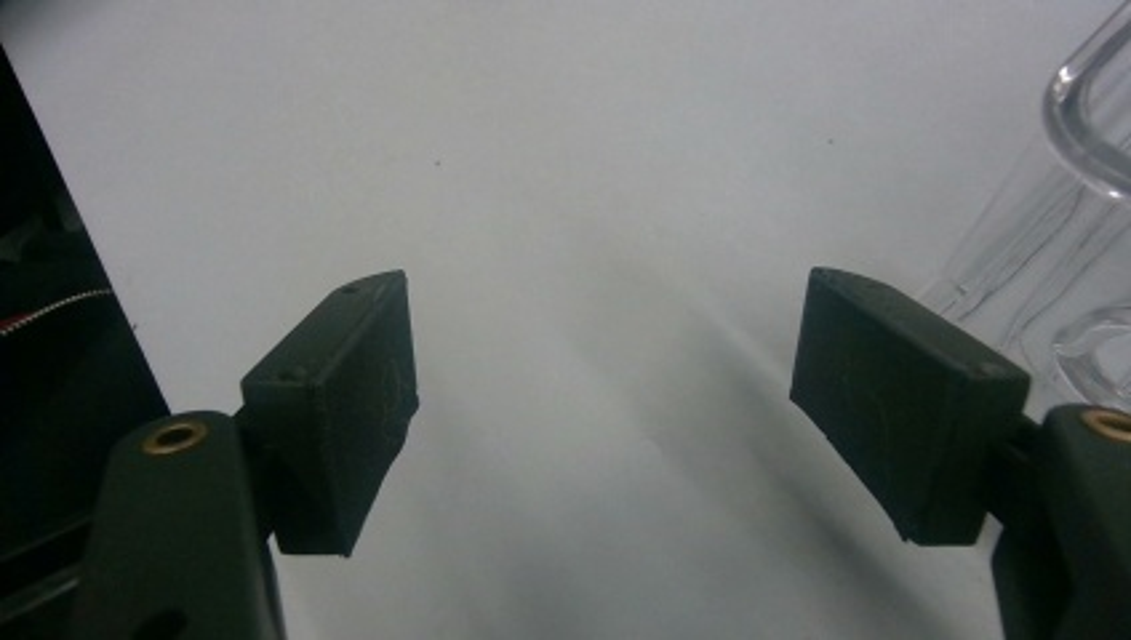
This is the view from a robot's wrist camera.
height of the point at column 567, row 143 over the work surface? 0.000 m
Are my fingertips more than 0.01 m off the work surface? yes
